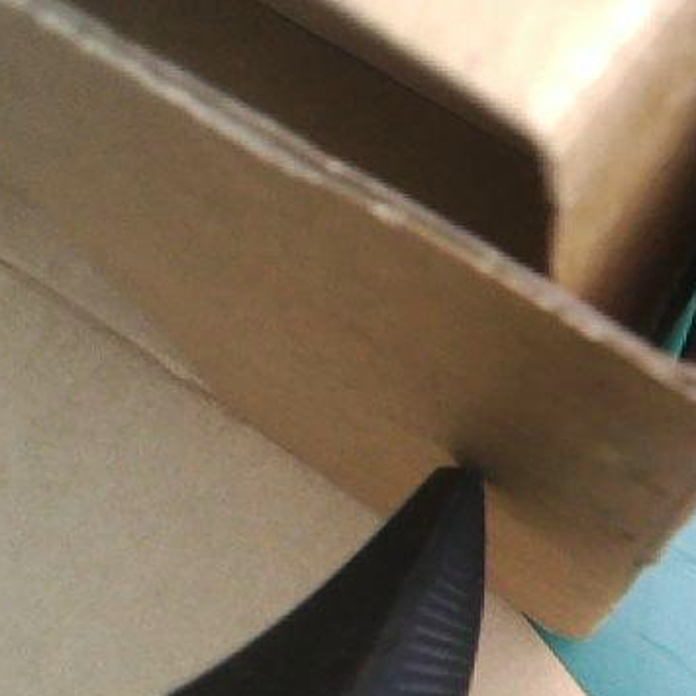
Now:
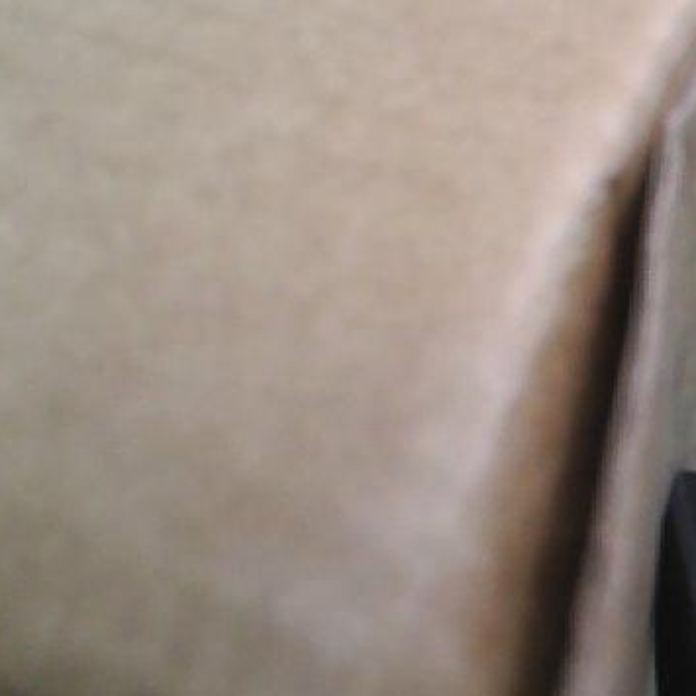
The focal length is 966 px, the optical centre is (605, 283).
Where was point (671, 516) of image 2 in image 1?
on the gripper
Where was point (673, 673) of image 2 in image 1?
on the gripper
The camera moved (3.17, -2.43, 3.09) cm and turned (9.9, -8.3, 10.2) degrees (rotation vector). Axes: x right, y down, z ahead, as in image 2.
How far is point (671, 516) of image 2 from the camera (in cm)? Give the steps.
Match in image 1: it moves with the camera, so can't triangulate
Depth: about 10.5 cm
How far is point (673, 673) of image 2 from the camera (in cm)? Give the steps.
Match in image 1: it moves with the camera, so can't triangulate
Depth: about 9.5 cm
